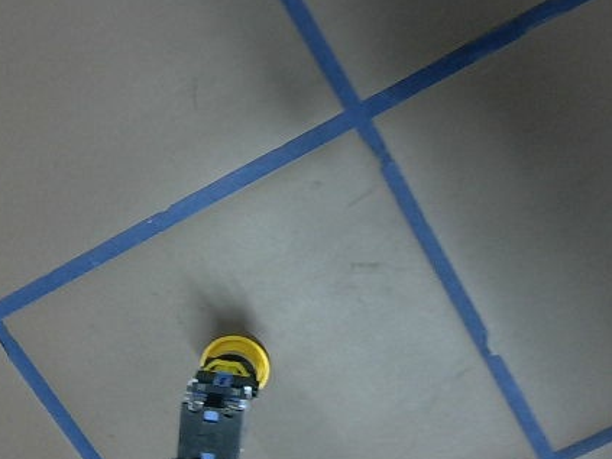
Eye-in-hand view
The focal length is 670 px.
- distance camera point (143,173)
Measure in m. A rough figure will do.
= 0.36
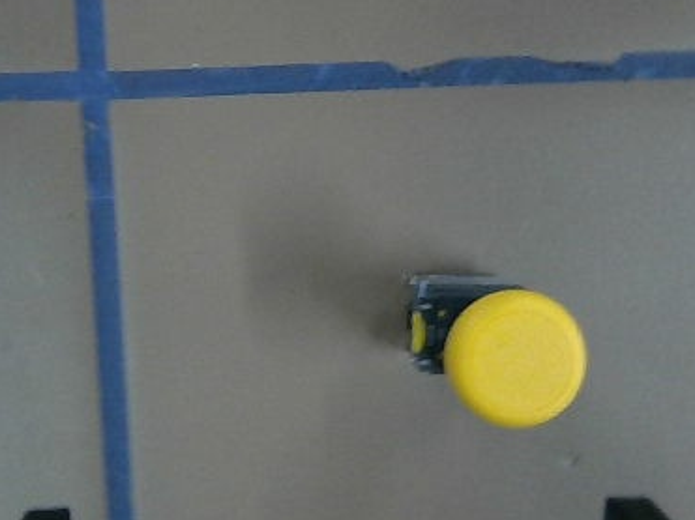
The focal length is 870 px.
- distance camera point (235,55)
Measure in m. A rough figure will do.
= 0.30
